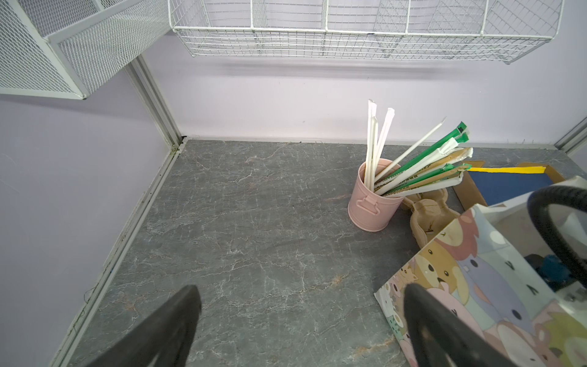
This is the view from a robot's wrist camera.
(1) Which direction and how far sideways to align the fingertips with the bag located at x=476, y=286, in metres?
Solution: Right: 0.15 m
(2) How far back from the lens is the bag located at x=476, y=286, in metres?
Solution: 0.17 m
